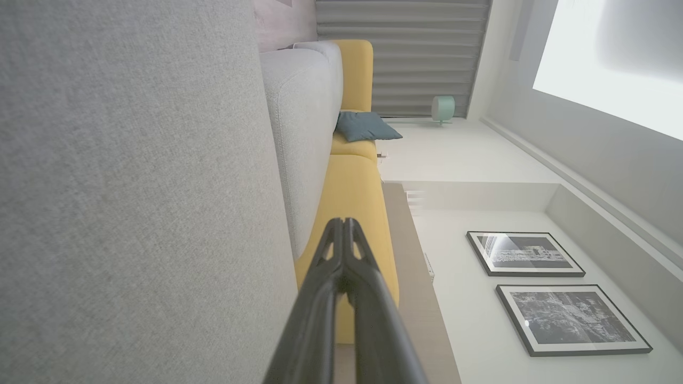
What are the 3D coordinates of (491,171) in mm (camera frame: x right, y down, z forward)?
(1307, -281, 2250)

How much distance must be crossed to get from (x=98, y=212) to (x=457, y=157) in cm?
271.5

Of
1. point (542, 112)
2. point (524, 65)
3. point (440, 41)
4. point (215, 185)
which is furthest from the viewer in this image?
point (440, 41)

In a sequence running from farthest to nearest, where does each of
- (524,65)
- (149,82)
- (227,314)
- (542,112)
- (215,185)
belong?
(524,65), (542,112), (227,314), (215,185), (149,82)

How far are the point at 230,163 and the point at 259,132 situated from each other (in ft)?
0.331

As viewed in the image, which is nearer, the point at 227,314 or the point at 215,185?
the point at 215,185

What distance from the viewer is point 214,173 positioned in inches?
9.04

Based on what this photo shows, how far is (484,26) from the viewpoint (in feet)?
10.275

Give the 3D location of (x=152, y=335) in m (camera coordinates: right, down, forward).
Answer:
(-0.124, 0.087, 0.165)

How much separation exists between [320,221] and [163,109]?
0.920 metres

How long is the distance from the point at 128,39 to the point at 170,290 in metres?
0.160

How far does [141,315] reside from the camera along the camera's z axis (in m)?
0.157

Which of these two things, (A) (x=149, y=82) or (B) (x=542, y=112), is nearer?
(A) (x=149, y=82)

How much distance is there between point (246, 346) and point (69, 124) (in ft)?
0.894

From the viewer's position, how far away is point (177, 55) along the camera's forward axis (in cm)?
18.3

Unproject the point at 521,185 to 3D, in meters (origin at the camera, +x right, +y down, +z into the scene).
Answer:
(1.445, -0.148, 2.069)

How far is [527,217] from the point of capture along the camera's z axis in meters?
2.097

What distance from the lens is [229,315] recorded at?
0.258 meters

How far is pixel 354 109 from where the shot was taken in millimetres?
2747

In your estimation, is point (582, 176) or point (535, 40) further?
point (535, 40)

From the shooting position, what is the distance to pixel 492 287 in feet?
5.017

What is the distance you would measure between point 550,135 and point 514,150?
339mm

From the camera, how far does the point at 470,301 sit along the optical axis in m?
1.449
